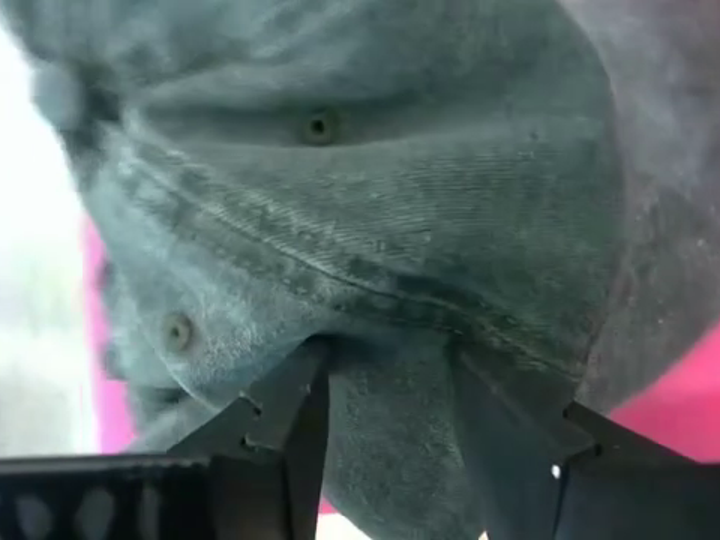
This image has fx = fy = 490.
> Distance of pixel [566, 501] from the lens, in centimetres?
Roughly 6 cm.
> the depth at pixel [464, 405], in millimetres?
Roughly 94 mm.
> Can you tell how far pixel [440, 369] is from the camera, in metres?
Roughly 0.11 m.
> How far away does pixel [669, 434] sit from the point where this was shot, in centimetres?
Roughly 15 cm.
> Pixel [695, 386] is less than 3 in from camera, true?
No.
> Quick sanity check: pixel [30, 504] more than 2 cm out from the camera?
Yes.
